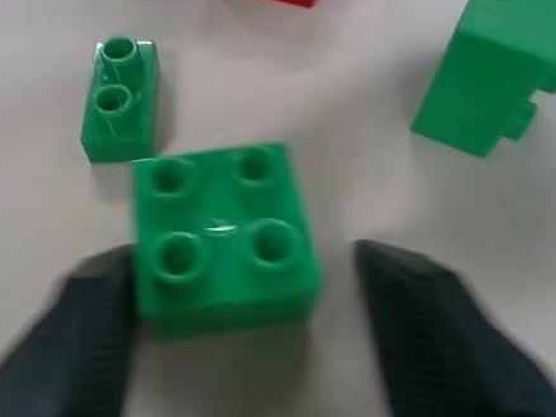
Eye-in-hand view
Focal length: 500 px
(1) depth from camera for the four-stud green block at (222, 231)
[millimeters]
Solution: Depth: 87 millimeters.
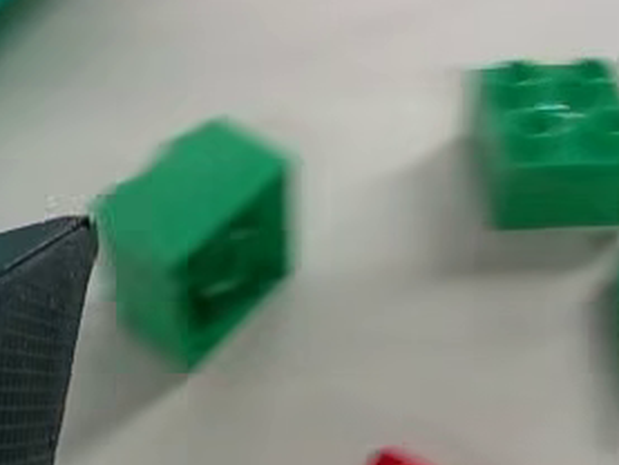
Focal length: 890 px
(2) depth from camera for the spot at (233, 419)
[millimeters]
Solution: Depth: 157 millimeters.
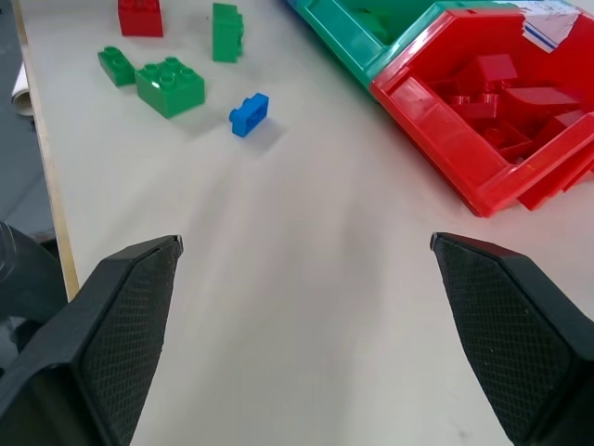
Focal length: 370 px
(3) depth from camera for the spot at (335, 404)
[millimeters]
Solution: Depth: 143 millimeters.
